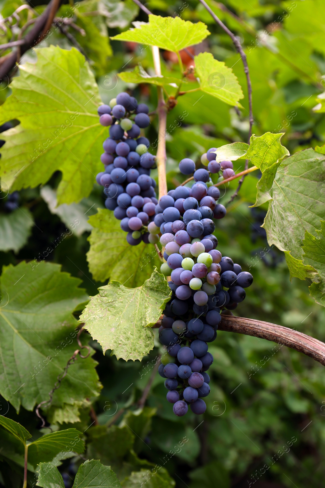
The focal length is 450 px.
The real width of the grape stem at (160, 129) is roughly 0.007 m.
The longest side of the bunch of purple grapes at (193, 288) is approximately 0.186 m.
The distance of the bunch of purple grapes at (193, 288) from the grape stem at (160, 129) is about 0.188 m.
